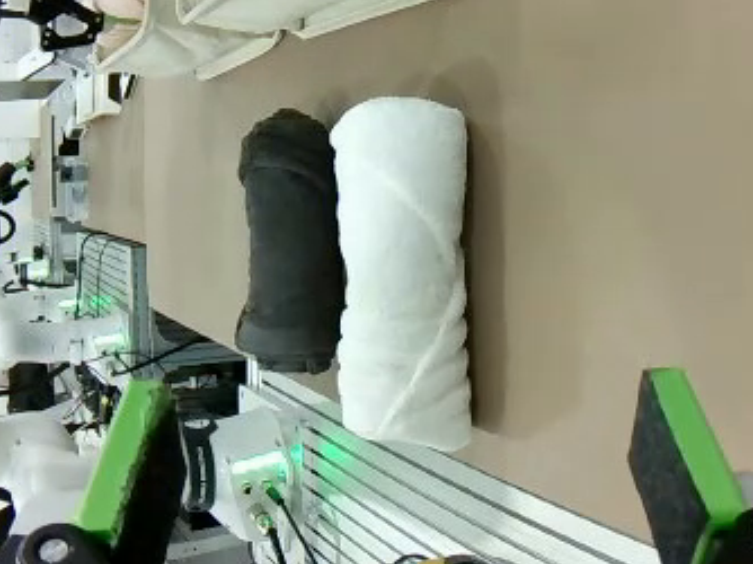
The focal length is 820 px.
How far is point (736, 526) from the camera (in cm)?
10.3
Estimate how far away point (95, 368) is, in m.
2.16
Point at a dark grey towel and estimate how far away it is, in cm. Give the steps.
Position in the image: (289, 325)
Edges: (290, 371), (293, 111)
Apparent span = √((293 − 290)² + (371 − 111)²) = 260 px
Real span ≈ 20.8 cm
Depth = focal length × real span ÷ apparent span = 820 × 20.8 ÷ 260 = 65.6 cm
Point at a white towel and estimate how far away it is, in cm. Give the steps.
Position in the image: (400, 150)
Edges: (398, 97), (404, 440)
Apparent span = √((404 − 398)² + (440 − 97)²) = 343 px
Real span ≈ 20.6 cm
Depth = focal length × real span ÷ apparent span = 820 × 20.6 ÷ 343 = 49.2 cm
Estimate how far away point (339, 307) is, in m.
0.63
